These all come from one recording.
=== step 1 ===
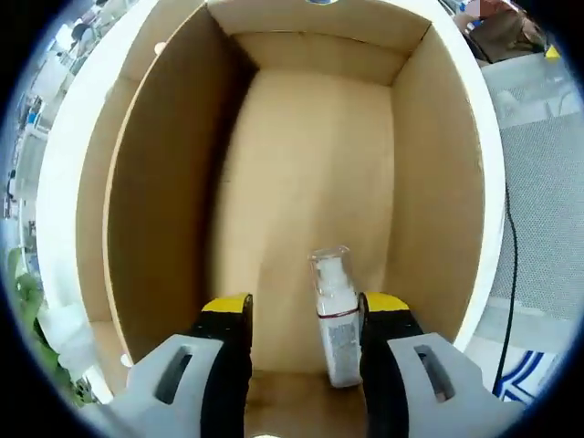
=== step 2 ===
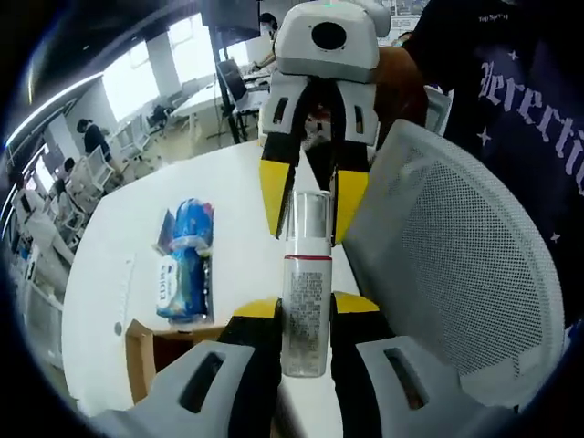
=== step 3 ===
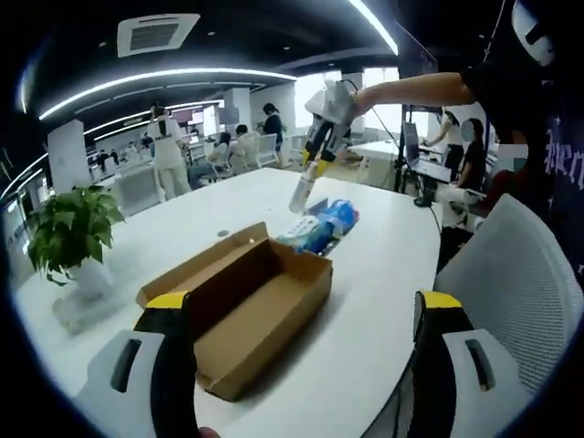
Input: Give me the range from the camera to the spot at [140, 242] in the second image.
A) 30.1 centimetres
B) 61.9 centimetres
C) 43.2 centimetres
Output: C
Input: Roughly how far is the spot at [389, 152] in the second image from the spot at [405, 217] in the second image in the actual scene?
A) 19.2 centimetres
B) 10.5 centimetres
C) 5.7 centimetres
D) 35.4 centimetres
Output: B
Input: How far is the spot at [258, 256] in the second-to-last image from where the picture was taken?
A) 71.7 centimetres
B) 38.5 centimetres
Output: B
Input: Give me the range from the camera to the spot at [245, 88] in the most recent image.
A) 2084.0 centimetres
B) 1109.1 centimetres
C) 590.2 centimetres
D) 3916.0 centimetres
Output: C
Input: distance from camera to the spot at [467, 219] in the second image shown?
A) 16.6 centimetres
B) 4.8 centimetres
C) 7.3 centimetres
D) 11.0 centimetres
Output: A
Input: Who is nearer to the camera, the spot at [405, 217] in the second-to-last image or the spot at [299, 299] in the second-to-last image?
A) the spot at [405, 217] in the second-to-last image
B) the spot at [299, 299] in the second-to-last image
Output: B
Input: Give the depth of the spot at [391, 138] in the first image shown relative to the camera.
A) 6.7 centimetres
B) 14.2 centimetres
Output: B
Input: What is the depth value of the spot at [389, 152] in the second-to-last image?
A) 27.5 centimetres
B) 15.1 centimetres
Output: A
